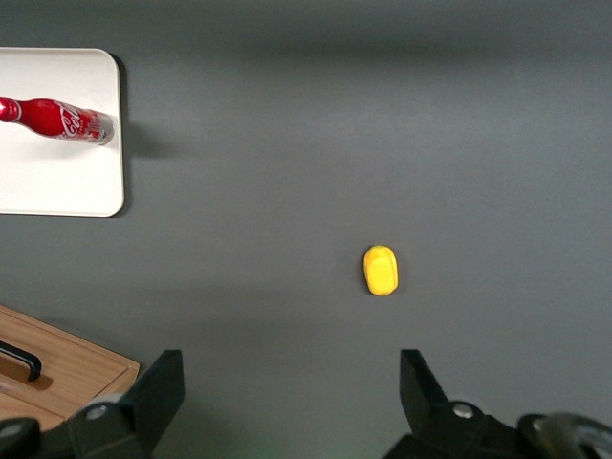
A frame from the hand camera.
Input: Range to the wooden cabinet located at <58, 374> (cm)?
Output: Around 55.4 cm.
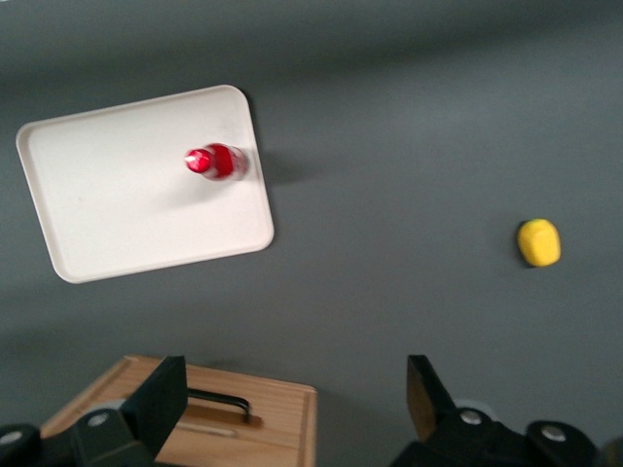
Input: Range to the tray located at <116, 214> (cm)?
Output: Around 61.6 cm.
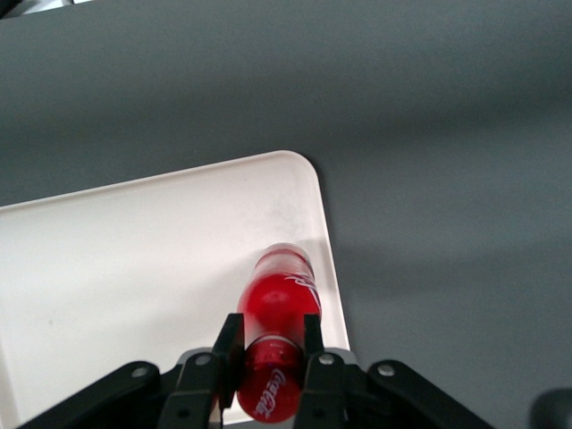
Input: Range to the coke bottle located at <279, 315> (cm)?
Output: Around 17.7 cm.
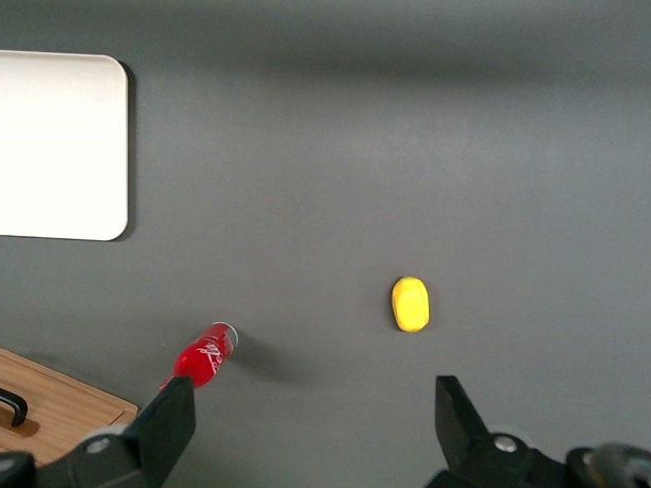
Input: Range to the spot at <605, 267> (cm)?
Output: Around 59.8 cm.
